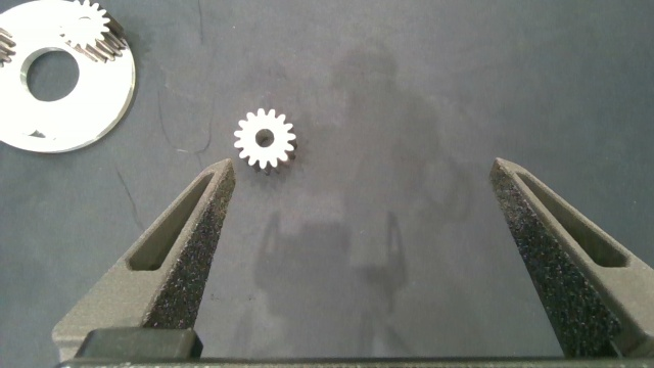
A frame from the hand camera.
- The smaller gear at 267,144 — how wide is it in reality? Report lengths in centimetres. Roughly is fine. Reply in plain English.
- The estimated width of the smaller gear at 267,144 is 5 centimetres.
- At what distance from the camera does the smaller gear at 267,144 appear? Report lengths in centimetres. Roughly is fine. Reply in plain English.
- The smaller gear at 267,144 has a depth from the camera of 29 centimetres.
